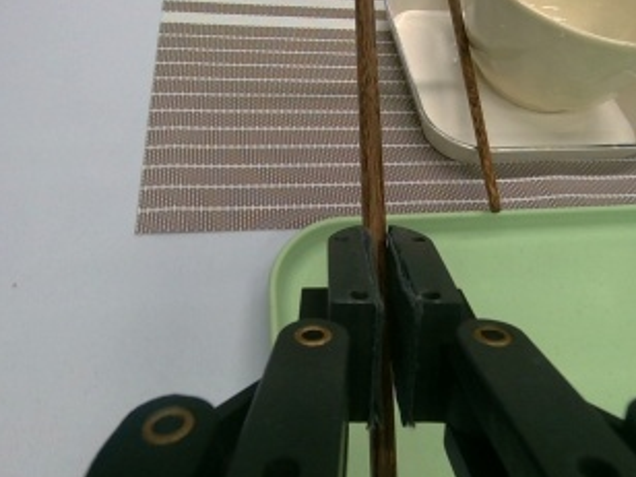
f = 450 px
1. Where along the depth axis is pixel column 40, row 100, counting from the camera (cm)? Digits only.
23.5
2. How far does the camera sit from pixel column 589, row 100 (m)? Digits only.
0.239
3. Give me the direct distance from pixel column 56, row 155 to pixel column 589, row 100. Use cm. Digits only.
27.7
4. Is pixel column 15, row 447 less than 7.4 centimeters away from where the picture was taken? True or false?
False.
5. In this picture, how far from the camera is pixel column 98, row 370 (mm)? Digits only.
169
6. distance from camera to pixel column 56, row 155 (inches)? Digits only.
8.6
